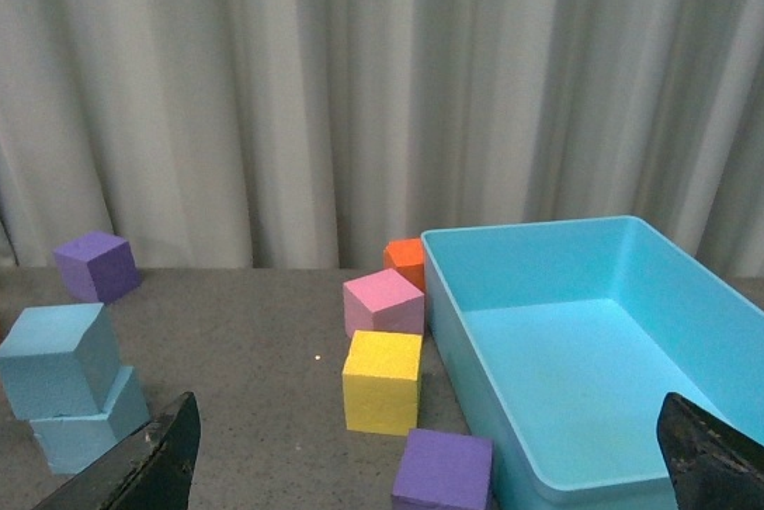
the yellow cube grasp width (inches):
2.4
